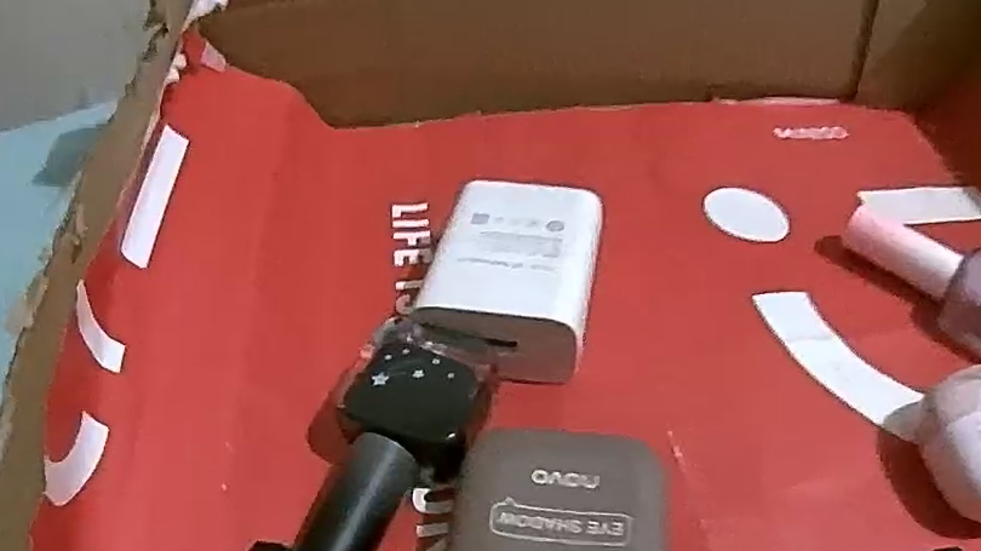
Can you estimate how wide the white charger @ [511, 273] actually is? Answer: Around 44 millimetres.
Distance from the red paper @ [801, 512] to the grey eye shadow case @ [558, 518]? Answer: Around 65 millimetres.
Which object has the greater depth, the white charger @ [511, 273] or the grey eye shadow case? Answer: The white charger.
